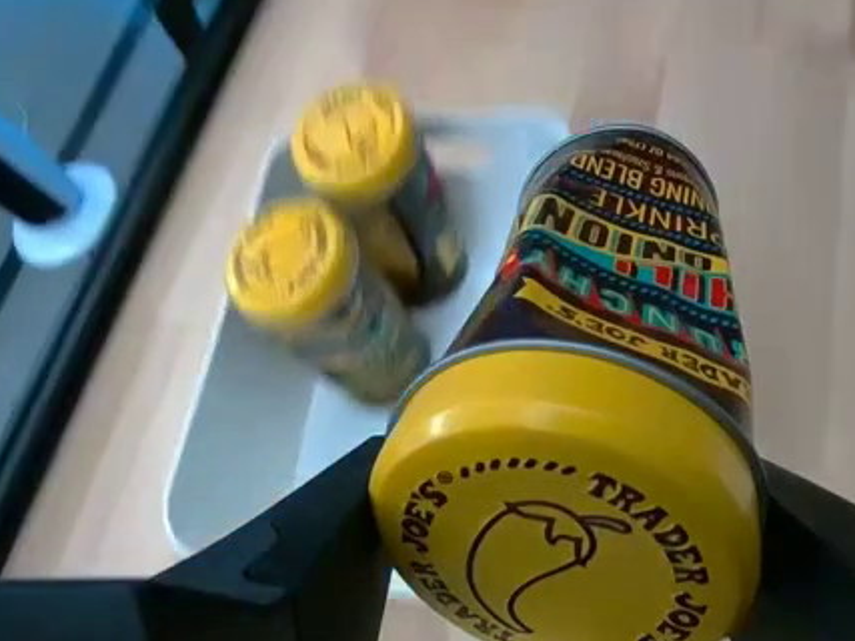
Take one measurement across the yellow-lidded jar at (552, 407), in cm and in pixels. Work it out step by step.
Actual span: about 4.4 cm
Edge pixels: (390, 428), (750, 382)
Span in the image = sqrt((750 - 390)^2 + (428 - 382)^2) = 363 px
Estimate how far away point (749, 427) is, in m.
0.078
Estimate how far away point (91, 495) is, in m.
0.341
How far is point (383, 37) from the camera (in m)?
0.425
